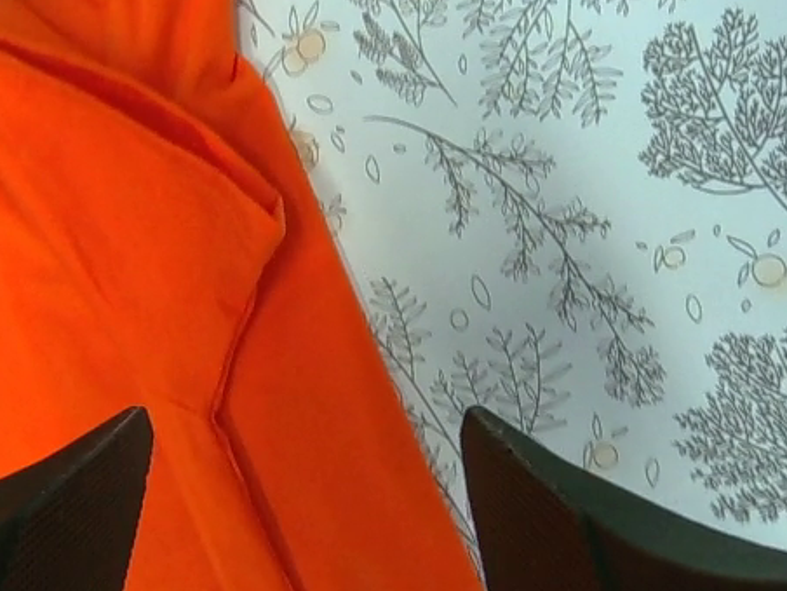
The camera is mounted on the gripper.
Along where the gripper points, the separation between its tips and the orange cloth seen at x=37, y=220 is 12.2 cm.
